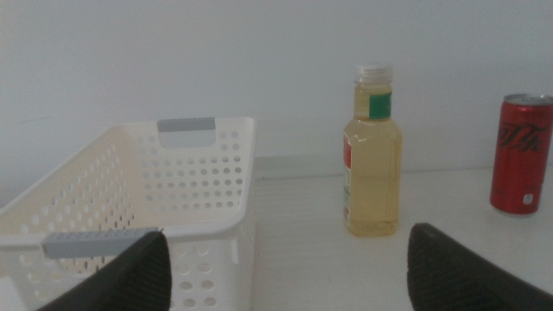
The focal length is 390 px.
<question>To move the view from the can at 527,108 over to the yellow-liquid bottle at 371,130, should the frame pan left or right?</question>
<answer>left</answer>
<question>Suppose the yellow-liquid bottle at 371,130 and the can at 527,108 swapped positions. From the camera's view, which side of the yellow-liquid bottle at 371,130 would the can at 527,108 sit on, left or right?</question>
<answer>left</answer>
